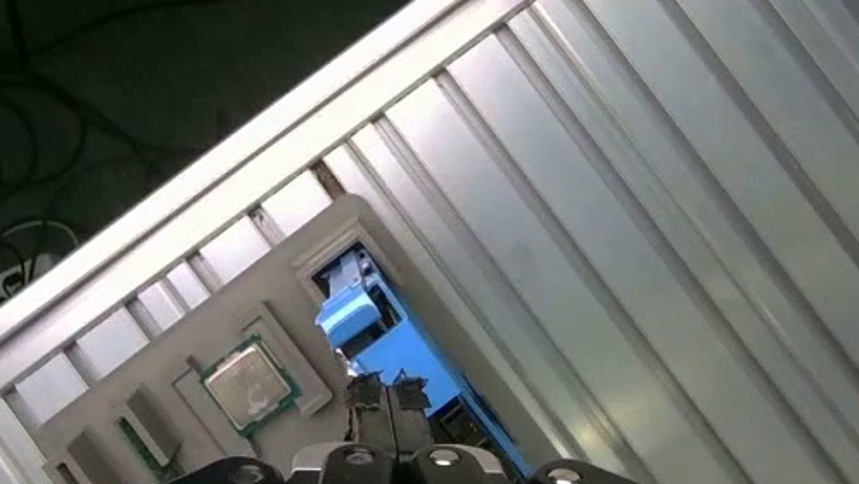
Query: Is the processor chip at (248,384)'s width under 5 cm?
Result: yes
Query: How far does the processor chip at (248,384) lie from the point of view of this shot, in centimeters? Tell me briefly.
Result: It's about 32.7 cm away.
